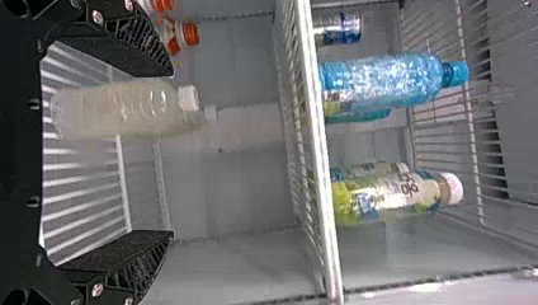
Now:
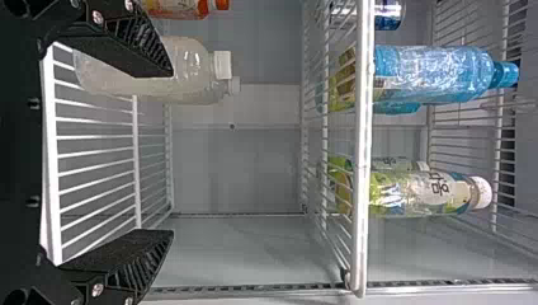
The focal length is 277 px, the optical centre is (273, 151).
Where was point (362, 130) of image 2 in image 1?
[316, 143]
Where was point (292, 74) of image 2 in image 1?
[271, 94]
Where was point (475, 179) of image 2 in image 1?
[445, 176]
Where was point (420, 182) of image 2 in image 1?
[389, 185]
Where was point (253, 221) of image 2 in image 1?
[248, 240]
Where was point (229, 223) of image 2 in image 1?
[224, 244]
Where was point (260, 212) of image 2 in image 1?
[256, 231]
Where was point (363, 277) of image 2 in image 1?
[338, 285]
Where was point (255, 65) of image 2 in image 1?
[235, 90]
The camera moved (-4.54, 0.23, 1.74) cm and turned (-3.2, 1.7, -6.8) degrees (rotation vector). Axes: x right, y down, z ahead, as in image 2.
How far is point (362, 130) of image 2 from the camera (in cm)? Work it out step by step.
Match in image 1: (316, 143)
Lens distortion: small
Without the rotation = (316, 143) rotated by (3.2, -1.7, 6.8) degrees = (309, 132)
Shift in x = 309 - 362 = -53 px
Pixels from centre = 309 - 273 = 36 px
Depth = (focal length × move right - pixels from centre × move ahead) / shift = (277 × (-4.54) - 36 × 1.74) / (-53) = (-1257.58 - 62.64) / (-53) = -1320.22 / (-53) = 24.9 cm
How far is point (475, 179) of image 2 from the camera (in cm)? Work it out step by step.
Match in image 1: (445, 176)
Lens distortion: small
Without the rotation = (445, 176) rotated by (3.2, -1.7, 6.8) degrees = (430, 179)
Shift in x = 430 - 475 = -45 px
Pixels from centre = 430 - 273 = 157 px
Depth = (focal length × move right - pixels from centre × move ahead) / shift = (277 × (-4.54) - 157 × 1.74) / (-45) = (-1257.58 - 273.18) / (-45) = -1530.76 / (-45) = 34.0 cm
